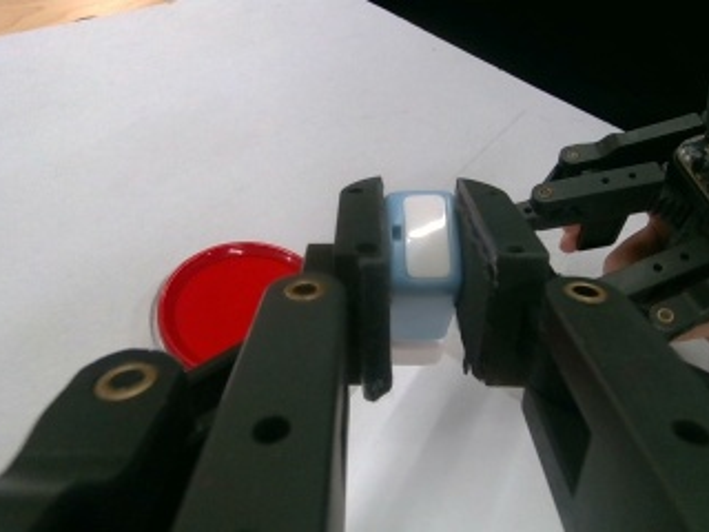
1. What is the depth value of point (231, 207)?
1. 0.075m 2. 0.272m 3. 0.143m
2. 0.272m
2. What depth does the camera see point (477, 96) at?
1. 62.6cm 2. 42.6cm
2. 42.6cm
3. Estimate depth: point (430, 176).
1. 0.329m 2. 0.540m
1. 0.329m
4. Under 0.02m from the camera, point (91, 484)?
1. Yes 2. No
2. No
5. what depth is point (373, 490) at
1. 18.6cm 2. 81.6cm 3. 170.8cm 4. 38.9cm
1. 18.6cm
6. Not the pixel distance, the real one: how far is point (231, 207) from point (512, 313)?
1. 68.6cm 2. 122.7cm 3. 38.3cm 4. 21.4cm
4. 21.4cm
